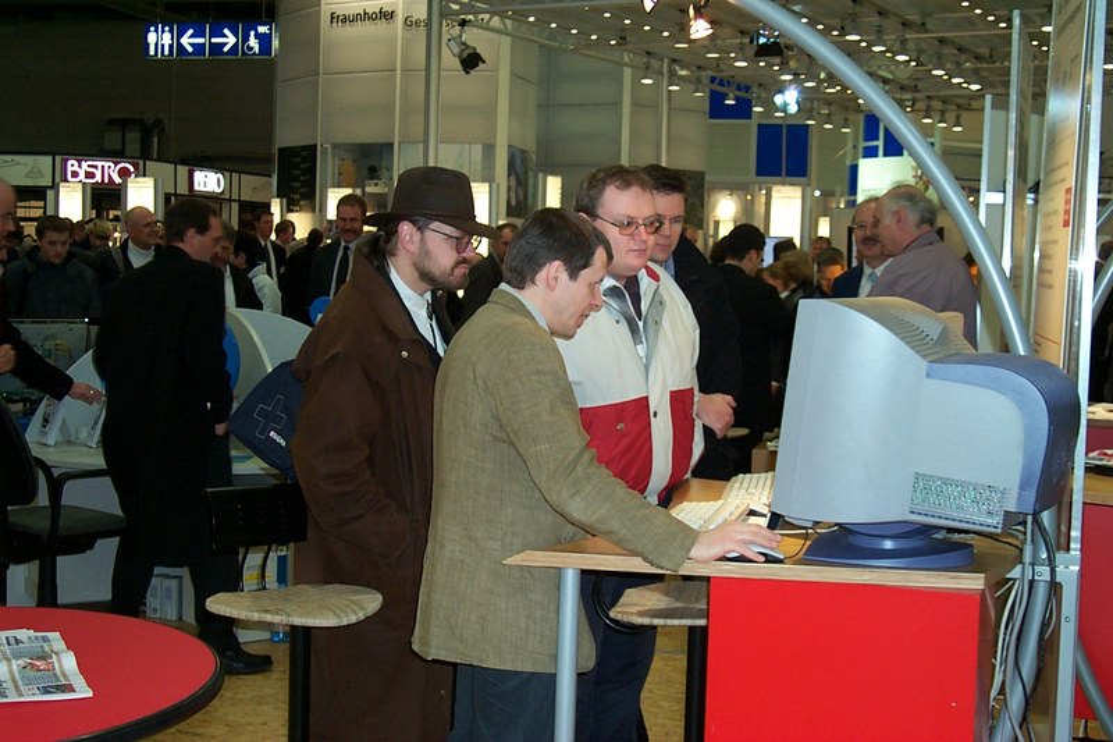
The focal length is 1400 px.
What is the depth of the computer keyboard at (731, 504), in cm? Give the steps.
Edge pixels: (670, 509), (770, 502)
True span ≈ 20.2 cm
Span in pixels = √((770 - 670)² + (509 - 502)²) = 100 px
Distance = focal length × true span / span in pixels = 1400 × 20.2 / 100 = 282.8 cm
